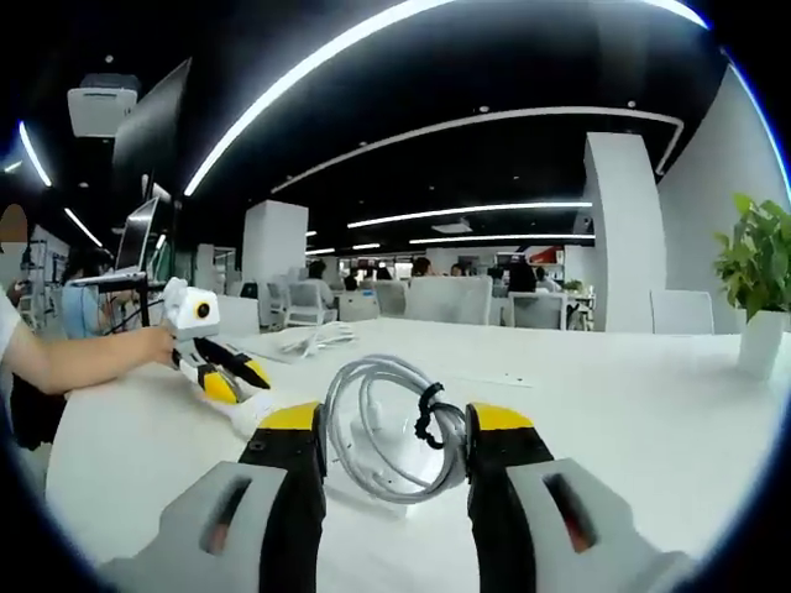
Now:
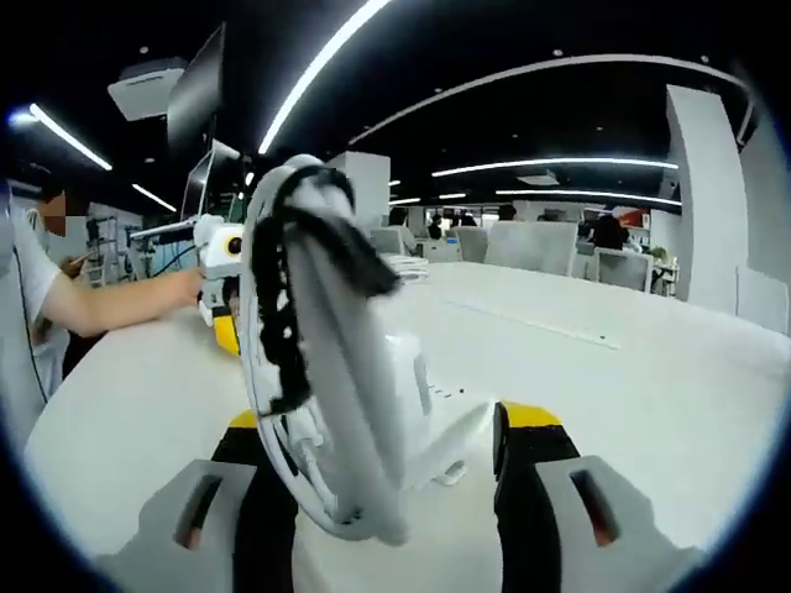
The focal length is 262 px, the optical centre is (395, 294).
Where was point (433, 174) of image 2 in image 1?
[349, 225]
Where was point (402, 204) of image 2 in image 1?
[317, 255]
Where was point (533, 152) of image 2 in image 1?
[448, 202]
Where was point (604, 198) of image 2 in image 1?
[518, 240]
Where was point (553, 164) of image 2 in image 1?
[467, 213]
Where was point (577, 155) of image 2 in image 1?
[491, 202]
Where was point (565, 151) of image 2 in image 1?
[480, 200]
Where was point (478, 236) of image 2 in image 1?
[396, 290]
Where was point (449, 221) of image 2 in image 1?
[363, 272]
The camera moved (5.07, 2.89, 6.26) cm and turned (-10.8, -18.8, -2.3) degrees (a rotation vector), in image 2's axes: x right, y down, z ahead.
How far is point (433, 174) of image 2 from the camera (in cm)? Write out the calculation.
In image 1: (349, 225)
Lens distortion: too large to triangulate
Depth ~ 528.2 cm
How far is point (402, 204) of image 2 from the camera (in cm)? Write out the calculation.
In image 1: (317, 255)
Lens distortion: small
Without the rotation = (317, 255) rotated by (10.8, 18.8, 2.3) degrees = (406, 203)
Parallax in x = 406 - 402 = 4 px, too small to triangulate
Depth ~ 571.6 cm
